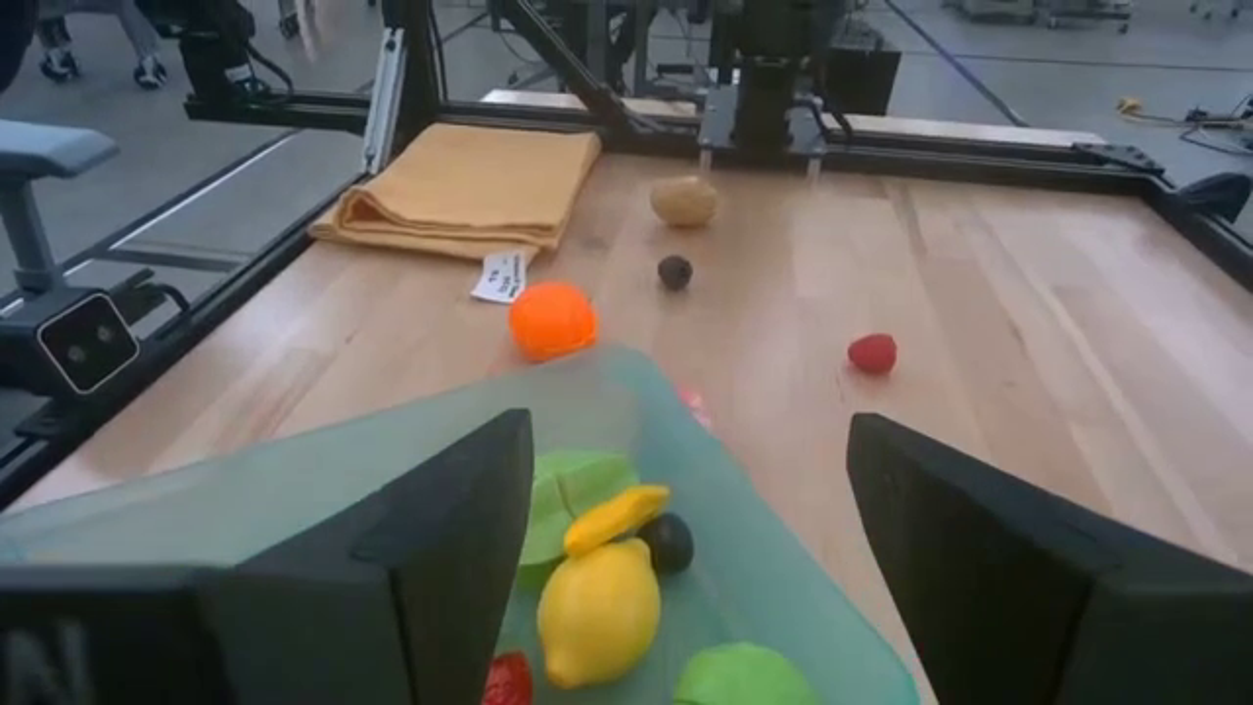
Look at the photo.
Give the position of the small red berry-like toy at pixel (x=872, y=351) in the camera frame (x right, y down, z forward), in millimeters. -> (147, 3, 375)
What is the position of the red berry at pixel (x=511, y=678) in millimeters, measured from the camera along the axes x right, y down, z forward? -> (-37, 108, 204)
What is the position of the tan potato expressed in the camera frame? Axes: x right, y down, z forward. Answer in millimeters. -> (50, -121, 508)
